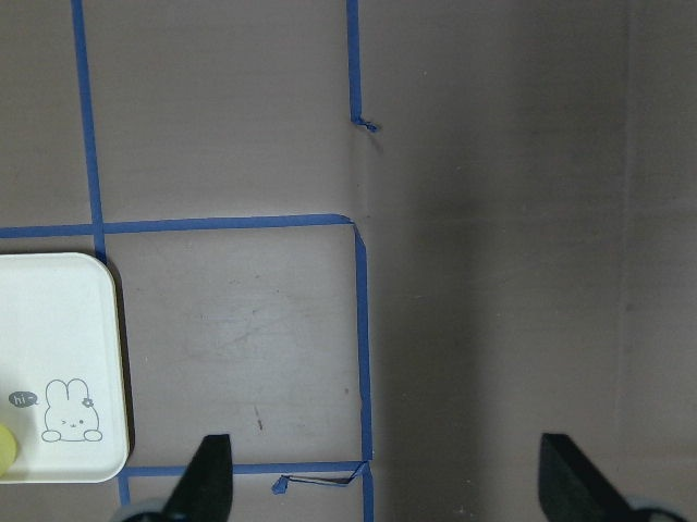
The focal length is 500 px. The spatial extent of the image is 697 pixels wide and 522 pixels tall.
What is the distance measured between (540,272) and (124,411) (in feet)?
1.350

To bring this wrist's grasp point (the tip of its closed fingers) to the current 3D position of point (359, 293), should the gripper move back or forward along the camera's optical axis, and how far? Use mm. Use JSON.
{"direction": "forward", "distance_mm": 308}

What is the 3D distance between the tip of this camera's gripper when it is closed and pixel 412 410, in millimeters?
336

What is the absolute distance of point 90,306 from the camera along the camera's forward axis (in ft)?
1.549

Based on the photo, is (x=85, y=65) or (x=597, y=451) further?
(x=597, y=451)

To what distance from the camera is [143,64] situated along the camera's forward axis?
0.445 metres

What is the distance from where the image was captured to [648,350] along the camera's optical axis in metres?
0.470

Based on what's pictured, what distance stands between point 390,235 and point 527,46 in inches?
7.95

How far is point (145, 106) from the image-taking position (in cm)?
45.0

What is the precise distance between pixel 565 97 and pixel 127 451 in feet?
1.711

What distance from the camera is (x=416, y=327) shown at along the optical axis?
47.1cm

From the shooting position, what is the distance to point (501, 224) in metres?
0.458

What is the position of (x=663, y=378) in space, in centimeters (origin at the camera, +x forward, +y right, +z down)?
(47.4, 29.4, 10.9)

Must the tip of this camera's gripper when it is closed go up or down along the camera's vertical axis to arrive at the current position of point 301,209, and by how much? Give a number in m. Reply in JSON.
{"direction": "up", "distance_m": 0.106}

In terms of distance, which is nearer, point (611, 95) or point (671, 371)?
point (611, 95)

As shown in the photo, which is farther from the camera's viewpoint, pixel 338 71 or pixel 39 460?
pixel 39 460

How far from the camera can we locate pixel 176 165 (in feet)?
1.497

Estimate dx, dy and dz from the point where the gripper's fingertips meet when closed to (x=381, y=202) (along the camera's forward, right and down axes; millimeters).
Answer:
(297, 15, -112)

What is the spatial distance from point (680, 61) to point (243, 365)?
477 mm

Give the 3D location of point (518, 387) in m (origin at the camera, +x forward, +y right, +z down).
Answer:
(0.477, 0.158, 0.118)

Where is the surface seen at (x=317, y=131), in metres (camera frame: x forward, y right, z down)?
(0.450, -0.030, -0.118)

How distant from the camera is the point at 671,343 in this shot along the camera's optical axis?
0.469 m

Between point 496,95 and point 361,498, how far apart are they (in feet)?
1.310

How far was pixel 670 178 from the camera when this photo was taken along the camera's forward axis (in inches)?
17.70

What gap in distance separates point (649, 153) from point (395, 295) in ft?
0.845
